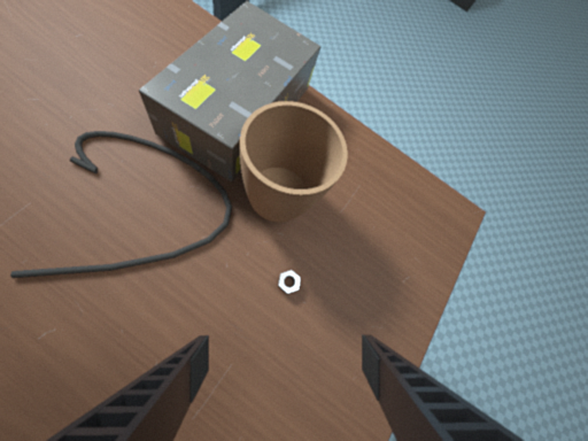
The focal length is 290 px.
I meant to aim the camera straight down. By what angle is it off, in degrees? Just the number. 24
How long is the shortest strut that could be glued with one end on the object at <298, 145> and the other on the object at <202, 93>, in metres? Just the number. 0.006
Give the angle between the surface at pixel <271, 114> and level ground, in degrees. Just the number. 87
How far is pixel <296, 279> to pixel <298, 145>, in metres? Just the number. 0.136
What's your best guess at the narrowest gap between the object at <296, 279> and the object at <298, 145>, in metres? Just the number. 0.051
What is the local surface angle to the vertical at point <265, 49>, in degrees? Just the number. 90
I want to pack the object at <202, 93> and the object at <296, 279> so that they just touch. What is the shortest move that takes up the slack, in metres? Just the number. 0.114
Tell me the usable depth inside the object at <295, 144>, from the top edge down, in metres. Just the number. 0.086
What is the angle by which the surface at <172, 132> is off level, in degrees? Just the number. 90
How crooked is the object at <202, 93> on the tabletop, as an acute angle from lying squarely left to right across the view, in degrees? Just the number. 60
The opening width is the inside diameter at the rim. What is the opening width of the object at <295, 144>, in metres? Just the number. 0.082
